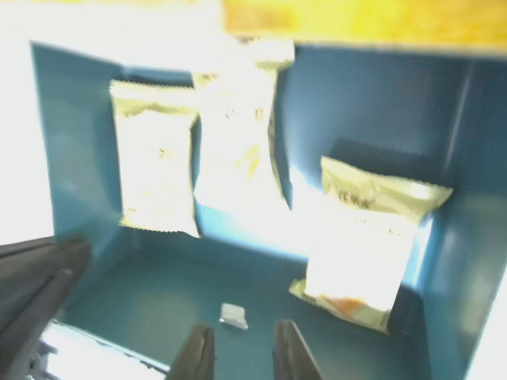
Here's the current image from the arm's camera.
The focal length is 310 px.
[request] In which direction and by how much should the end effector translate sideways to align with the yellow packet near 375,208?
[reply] 6.4 cm to the right
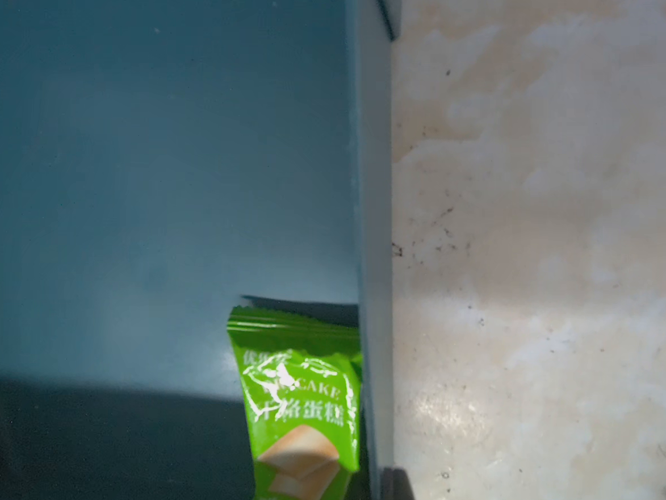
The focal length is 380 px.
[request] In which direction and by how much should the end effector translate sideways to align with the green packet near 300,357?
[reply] 3.0 cm to the left
